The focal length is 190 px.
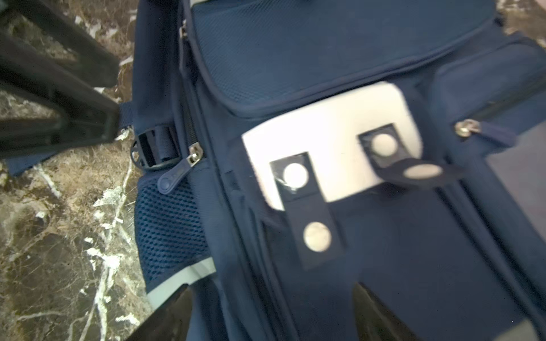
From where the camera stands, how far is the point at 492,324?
0.329 feet

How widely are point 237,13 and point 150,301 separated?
19.0cm

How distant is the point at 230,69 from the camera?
0.128 metres

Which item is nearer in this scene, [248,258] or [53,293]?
[248,258]

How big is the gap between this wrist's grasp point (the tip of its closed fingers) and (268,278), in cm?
1.4

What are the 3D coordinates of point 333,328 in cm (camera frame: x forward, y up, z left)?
(10.2, -7.9, -3.3)

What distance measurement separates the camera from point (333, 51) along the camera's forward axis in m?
0.130

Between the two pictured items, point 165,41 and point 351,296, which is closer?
point 351,296

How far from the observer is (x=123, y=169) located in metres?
0.185

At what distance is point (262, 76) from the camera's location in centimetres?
12.8

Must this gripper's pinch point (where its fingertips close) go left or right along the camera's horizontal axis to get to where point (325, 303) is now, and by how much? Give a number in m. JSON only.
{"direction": "right", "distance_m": 0.031}

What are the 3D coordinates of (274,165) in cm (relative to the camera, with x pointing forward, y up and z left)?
(11.4, 0.3, -0.2)

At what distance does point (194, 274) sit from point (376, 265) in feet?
0.364

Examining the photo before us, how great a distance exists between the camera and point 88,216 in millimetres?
175

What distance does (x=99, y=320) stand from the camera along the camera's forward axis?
0.161 m

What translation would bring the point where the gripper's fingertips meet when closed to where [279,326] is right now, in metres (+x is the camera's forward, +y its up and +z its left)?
(0.012, -0.030, -0.006)

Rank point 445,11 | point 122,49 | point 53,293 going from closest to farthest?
1. point 445,11
2. point 53,293
3. point 122,49

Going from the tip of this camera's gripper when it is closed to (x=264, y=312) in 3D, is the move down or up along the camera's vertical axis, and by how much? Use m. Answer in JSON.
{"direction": "down", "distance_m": 0.024}

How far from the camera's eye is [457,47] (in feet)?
0.440

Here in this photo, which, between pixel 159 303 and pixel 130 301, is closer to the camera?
pixel 159 303

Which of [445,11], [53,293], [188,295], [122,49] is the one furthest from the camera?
[122,49]

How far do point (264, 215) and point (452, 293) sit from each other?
109 millimetres

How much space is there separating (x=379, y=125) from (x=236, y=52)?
0.344ft

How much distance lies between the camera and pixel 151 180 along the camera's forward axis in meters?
0.141

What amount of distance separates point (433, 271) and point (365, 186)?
2.16 inches

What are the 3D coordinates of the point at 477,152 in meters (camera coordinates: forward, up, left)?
(0.123, 0.011, -0.133)
